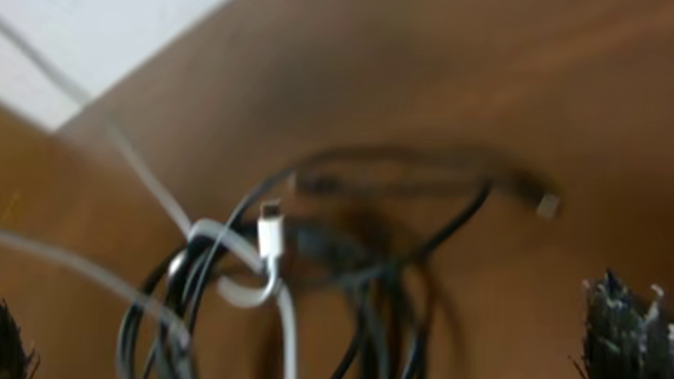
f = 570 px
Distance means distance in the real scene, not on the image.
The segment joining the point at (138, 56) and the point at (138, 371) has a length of 55.3 centimetres.
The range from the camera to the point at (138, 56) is 82.0 centimetres.
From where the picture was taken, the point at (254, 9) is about 59.1 centimetres away.
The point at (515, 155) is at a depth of 27.3 centimetres.
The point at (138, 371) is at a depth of 40.6 centimetres.
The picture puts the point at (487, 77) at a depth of 30.8 centimetres.
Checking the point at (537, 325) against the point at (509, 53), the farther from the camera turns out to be the point at (509, 53).
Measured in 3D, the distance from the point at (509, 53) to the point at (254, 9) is 35.9 centimetres.
